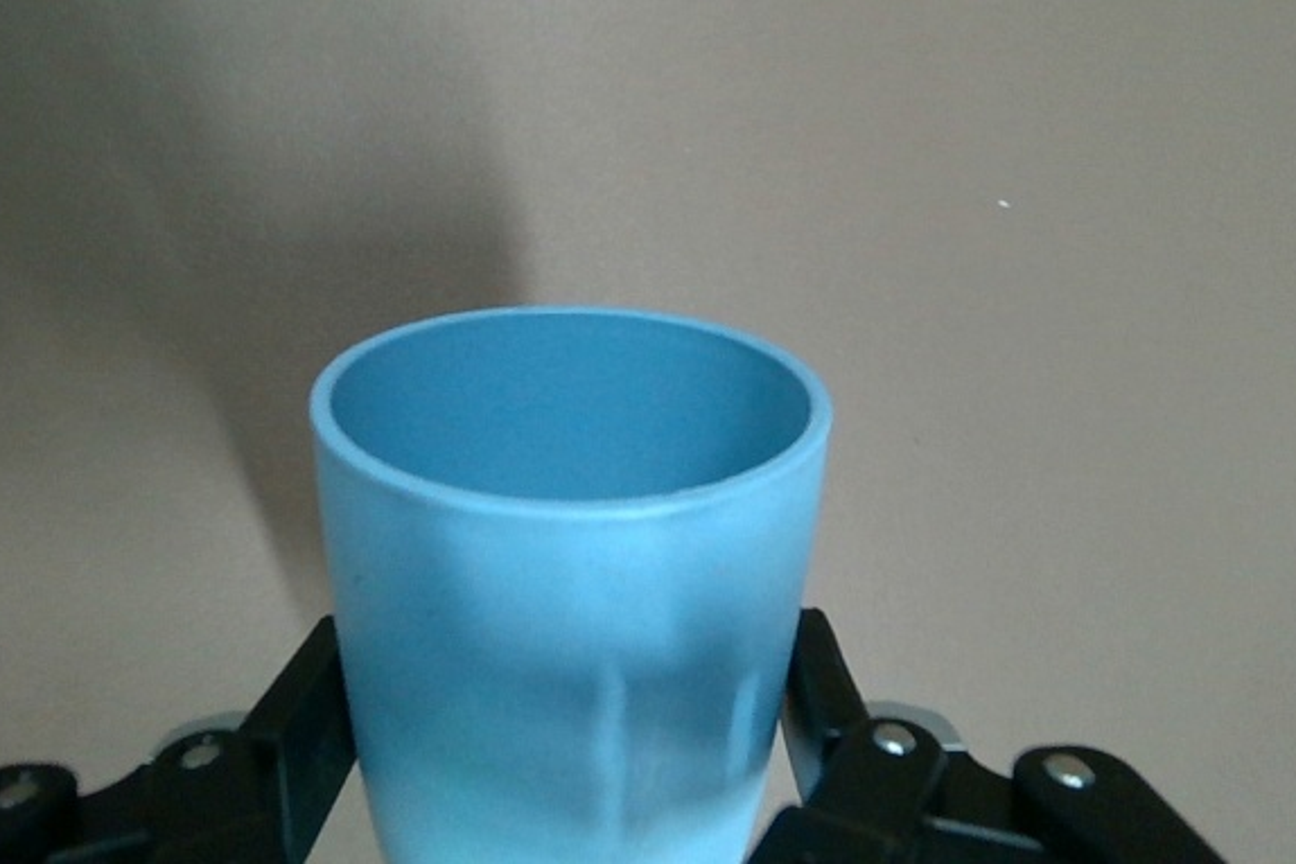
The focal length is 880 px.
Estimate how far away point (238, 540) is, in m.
0.211
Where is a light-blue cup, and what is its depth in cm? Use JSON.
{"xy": [552, 616], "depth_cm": 12.2}
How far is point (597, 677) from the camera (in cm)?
12.7
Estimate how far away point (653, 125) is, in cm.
23.3
